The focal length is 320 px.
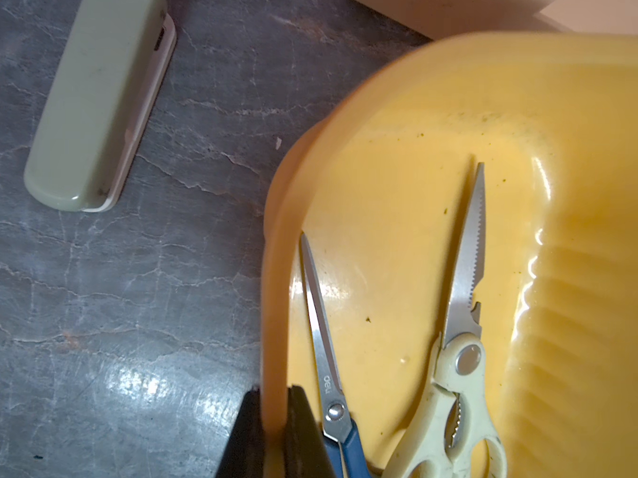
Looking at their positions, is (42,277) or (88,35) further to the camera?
(42,277)

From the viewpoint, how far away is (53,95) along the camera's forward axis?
116 mm

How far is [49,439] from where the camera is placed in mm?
154

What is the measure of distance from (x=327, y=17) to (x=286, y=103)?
0.175 ft

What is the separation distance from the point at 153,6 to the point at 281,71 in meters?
0.072

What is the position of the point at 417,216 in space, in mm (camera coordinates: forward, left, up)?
(153, -43, 10)

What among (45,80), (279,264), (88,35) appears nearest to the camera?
(279,264)

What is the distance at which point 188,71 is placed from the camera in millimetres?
164

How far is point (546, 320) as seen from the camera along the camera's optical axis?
0.602 feet

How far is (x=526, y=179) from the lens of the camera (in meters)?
0.165

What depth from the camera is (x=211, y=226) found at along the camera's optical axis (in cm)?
17.1

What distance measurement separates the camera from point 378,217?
147 mm

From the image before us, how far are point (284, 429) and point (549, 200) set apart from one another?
15.9 centimetres

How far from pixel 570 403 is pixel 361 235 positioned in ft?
0.436

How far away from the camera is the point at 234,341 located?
177 mm

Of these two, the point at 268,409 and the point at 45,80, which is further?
the point at 45,80

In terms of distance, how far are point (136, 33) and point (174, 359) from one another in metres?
0.152

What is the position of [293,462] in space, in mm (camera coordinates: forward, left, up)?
(70, 6, -45)

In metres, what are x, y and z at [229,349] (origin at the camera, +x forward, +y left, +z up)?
(0.177, 0.051, -0.058)

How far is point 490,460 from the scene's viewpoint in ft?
0.665

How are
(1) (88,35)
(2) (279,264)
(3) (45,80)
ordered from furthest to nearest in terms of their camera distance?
(3) (45,80), (1) (88,35), (2) (279,264)

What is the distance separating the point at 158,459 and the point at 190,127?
6.77 inches

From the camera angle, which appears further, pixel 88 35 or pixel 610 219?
pixel 610 219
